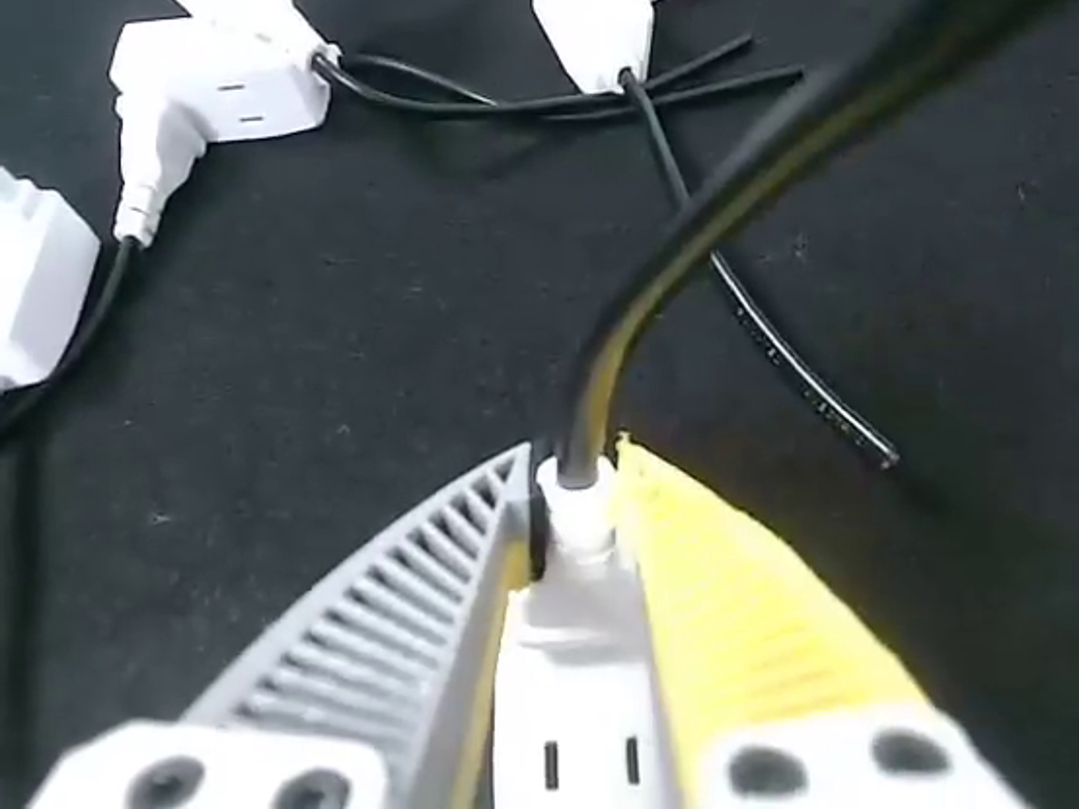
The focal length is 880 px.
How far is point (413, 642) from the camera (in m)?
0.090
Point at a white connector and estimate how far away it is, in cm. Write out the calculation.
Position in the image: (49, 248)
Endpoints: (49, 192), (49, 375)
Apparent size = 375 − 192 = 183 px
Actual size ≈ 4.5 cm
Depth = focal length × actual size / apparent size = 880 × 4.5 / 183 = 21.6 cm
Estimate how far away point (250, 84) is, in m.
0.234
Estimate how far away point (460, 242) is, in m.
0.223
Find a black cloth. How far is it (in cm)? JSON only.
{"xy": [353, 316], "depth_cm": 21.2}
